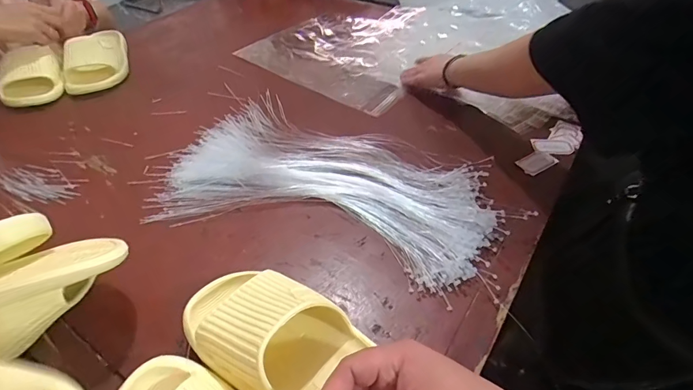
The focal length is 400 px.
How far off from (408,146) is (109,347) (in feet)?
1.387

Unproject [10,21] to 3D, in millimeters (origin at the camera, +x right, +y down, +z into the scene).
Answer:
(-590, -304, 695)

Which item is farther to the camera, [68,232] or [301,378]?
[68,232]

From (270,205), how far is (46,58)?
22.24 inches

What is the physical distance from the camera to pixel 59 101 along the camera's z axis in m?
0.724

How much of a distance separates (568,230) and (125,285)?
615 millimetres

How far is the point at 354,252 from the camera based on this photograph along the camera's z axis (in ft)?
1.494

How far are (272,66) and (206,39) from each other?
0.680ft

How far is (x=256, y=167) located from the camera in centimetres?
54.9

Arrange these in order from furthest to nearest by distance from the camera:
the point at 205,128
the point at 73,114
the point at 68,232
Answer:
the point at 73,114 → the point at 205,128 → the point at 68,232

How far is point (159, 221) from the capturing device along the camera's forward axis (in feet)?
1.633

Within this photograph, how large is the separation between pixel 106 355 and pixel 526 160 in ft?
1.788

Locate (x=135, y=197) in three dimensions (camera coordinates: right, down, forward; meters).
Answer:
(-0.280, 0.003, 0.526)

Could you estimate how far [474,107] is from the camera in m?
0.635

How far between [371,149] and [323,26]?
0.487 metres

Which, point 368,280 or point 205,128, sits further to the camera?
point 205,128

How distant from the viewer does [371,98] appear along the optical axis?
2.199ft

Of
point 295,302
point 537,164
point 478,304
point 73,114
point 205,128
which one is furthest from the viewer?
point 73,114

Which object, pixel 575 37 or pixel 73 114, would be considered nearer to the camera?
pixel 575 37

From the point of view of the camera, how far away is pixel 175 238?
0.478 metres

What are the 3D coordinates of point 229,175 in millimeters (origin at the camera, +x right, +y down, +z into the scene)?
(-159, -27, 541)

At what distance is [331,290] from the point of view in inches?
16.61

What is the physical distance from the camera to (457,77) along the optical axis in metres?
0.627
